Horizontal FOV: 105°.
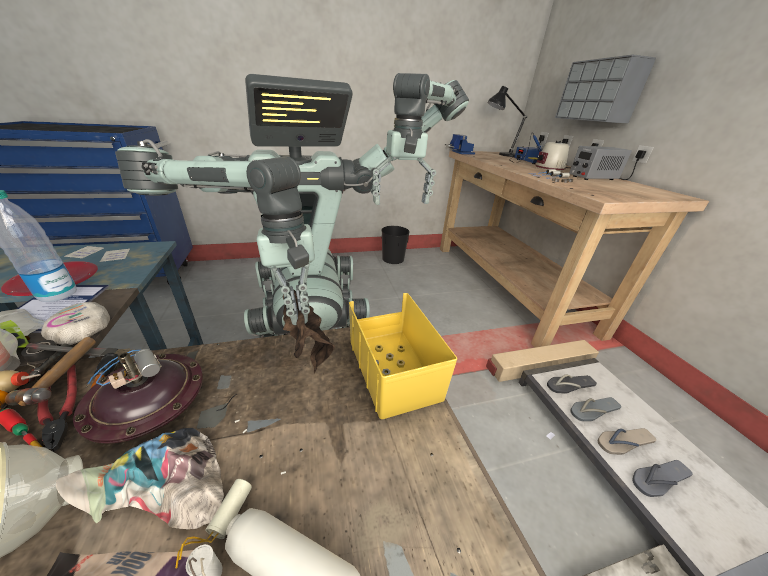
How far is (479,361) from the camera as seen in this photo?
5.369 feet

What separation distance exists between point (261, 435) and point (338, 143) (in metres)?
0.81

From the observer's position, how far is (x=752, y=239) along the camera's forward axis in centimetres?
126.4

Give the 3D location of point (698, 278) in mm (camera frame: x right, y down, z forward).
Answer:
(1539, -47, 1450)

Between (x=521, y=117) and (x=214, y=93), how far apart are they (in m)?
2.32

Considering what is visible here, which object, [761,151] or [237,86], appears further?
[237,86]

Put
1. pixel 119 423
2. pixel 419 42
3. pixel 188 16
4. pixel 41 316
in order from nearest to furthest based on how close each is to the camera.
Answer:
pixel 119 423
pixel 41 316
pixel 188 16
pixel 419 42

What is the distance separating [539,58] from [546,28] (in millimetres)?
177

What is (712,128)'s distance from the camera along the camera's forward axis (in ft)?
4.45

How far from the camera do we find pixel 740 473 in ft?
3.90

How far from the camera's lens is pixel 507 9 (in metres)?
2.06

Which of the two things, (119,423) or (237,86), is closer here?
(119,423)

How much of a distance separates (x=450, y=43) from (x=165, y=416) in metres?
2.63

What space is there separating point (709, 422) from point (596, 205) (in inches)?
45.84

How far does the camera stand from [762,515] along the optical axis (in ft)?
3.24

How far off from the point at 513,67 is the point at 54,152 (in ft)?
9.64

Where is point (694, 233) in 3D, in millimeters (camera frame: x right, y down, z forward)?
(1520, -267, 1450)

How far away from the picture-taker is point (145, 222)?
1767 millimetres

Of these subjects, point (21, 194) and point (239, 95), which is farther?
point (239, 95)

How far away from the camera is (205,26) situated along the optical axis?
1.73m

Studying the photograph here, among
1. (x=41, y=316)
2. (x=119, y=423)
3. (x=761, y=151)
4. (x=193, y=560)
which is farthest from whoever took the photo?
(x=761, y=151)

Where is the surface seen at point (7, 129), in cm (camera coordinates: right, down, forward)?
(-180.1, -75.8, 141.7)

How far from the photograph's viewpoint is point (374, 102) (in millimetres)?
2151
